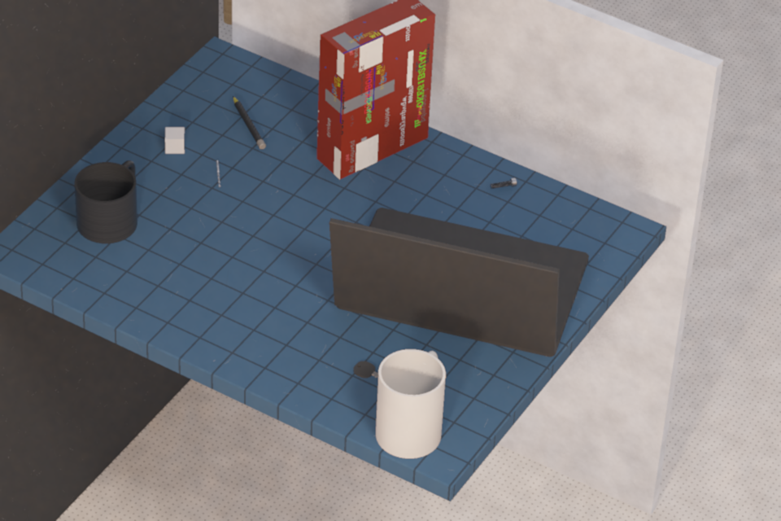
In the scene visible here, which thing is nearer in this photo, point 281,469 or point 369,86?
point 369,86

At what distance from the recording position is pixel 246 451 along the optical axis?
465.6 cm

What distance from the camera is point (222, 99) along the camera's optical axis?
4.249 m

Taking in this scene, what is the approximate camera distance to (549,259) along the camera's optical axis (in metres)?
4.001

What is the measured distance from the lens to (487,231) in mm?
4039

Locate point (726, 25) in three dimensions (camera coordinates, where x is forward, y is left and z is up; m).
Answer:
(5.534, -0.652, 0.455)

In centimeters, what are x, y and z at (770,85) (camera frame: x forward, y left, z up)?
(540.5, -71.8, 33.2)

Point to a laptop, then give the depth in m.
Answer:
(455, 279), 3.788 m

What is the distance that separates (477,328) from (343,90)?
406 mm

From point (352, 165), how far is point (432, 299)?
0.359m

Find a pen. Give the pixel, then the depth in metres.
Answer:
(249,124), 4.195 metres

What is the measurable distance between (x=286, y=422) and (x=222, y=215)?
0.396 meters

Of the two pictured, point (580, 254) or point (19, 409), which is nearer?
point (580, 254)

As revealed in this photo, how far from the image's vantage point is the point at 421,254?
12.351ft

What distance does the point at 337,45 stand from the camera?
3.984 m

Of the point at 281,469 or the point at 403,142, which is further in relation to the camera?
the point at 281,469

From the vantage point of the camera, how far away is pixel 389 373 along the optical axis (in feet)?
12.207

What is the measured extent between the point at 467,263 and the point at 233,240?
42.3 centimetres

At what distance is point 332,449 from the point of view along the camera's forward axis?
466.5 cm
